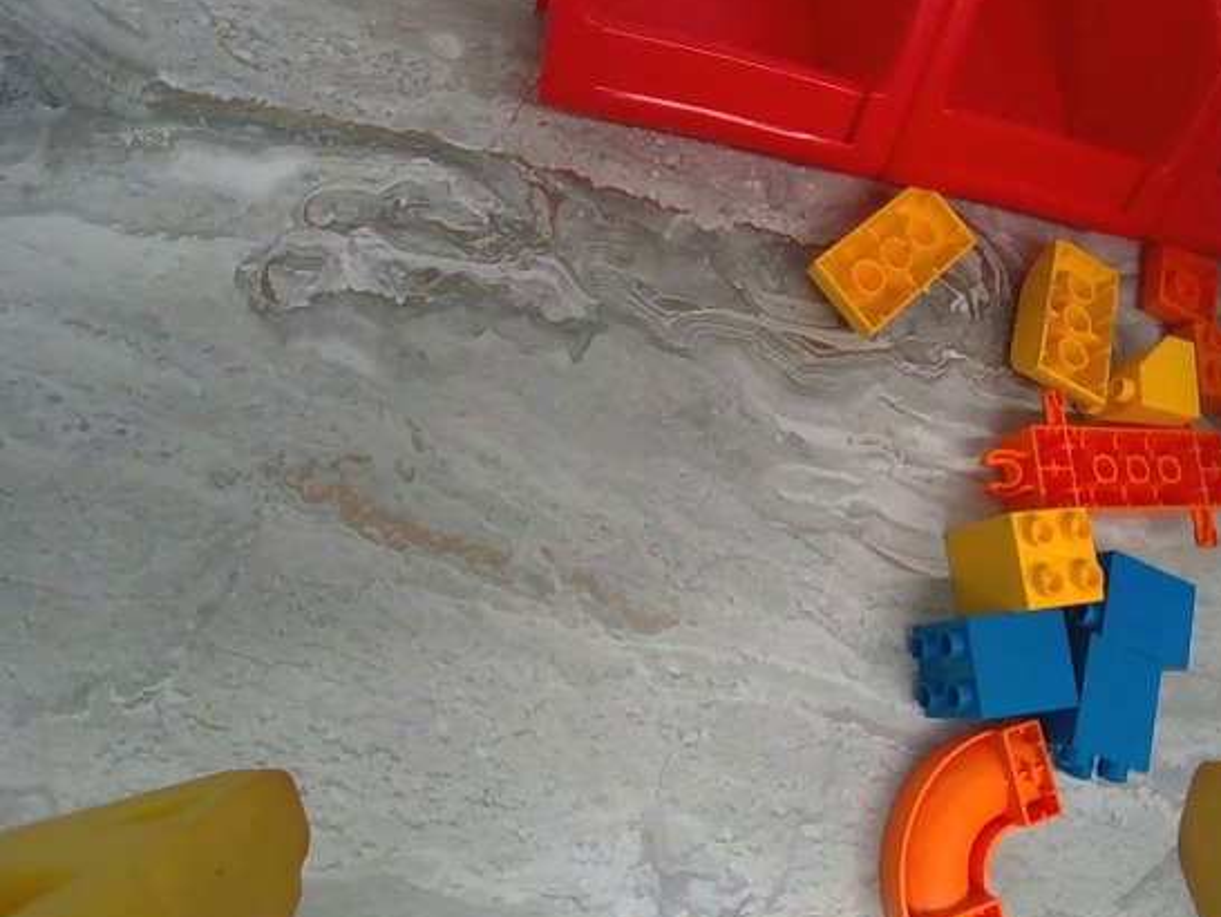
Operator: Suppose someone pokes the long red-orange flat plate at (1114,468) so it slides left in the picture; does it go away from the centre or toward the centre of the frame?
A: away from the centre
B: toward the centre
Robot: B: toward the centre
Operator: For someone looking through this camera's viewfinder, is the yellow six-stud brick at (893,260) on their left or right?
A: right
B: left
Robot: A: right
